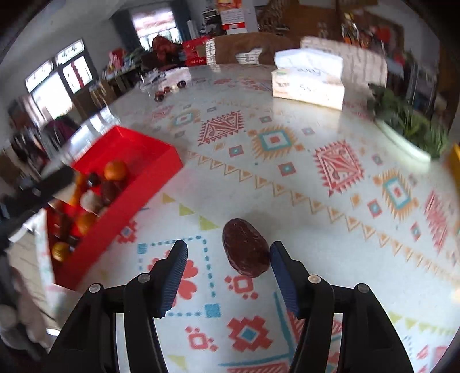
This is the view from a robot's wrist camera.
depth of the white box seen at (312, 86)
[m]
~0.242 m
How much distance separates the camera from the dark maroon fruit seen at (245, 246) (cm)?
~12.0 cm
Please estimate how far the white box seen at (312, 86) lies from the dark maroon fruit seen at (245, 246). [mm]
~298 mm
